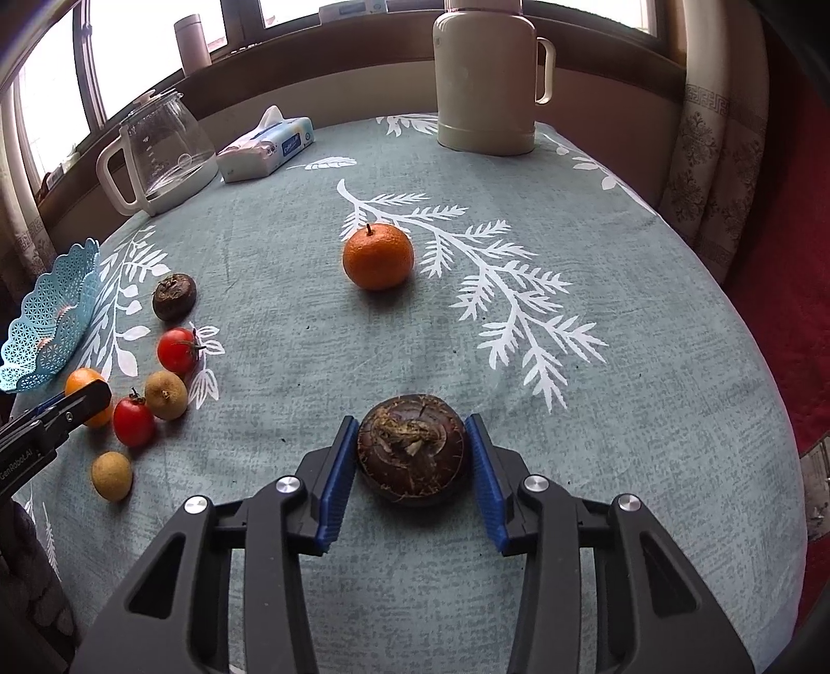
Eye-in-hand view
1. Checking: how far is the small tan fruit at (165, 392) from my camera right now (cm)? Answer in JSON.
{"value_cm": 13}
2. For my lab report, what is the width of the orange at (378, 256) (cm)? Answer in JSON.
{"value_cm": 4}
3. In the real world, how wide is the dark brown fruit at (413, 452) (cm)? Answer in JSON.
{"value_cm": 4}
